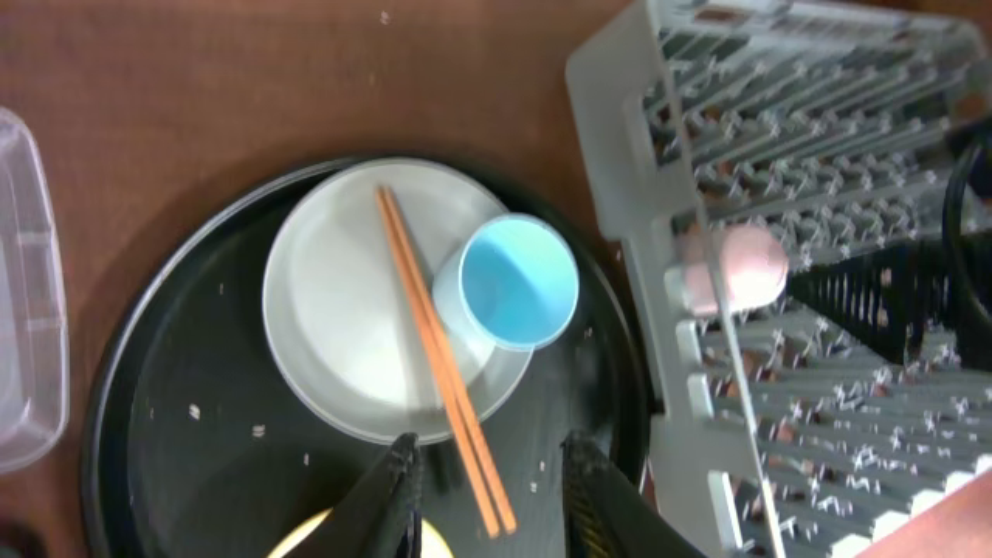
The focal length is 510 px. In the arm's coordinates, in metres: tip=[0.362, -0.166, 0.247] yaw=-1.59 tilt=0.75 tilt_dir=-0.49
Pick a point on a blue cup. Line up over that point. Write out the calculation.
Blue cup: at (504, 289)
Going straight down, the gripper lands at: (343, 403)
Gap right in the image: about 0.091 m
Gap up in the image: about 0.073 m
Image right, in the arm's axes = (cos(yaw), sin(yaw)) = (cos(-1.59), sin(-1.59)) = (-0.019, -1.000)
Image up, in the arm's axes = (-sin(yaw), cos(yaw)) = (1.000, -0.019)
Move = gap right * image right + gap up * image up = 0.091 * (-0.019, -1.000) + 0.073 * (1.000, -0.019) = (0.071, -0.092) m
Target = tip + move = (0.362, -0.166) + (0.071, -0.092) = (0.433, -0.258) m
Distance to move = sqrt(0.071^2 + (-0.092)^2) = 0.116 m
Lined up before moving (within 0.02 m)? 0.116 >= 0.02, so no
